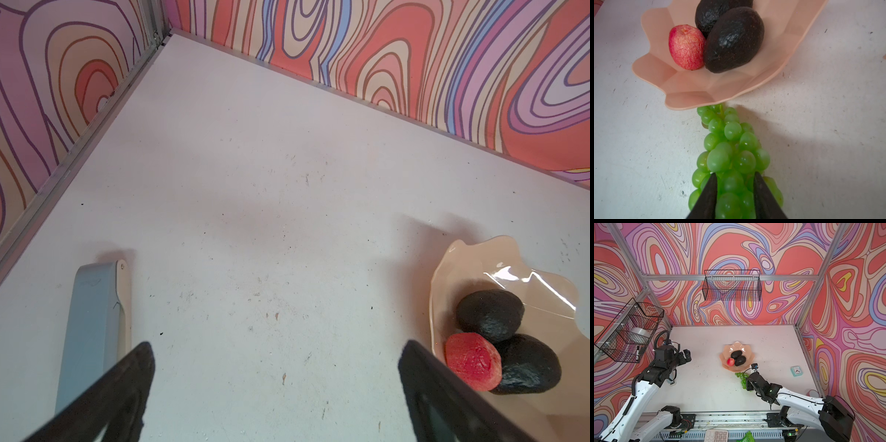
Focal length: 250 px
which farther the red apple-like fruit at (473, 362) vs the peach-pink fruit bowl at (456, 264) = the peach-pink fruit bowl
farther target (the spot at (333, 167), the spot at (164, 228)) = the spot at (333, 167)
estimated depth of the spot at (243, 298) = 31.0 centimetres
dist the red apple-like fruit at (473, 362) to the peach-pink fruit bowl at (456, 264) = 12.0 centimetres
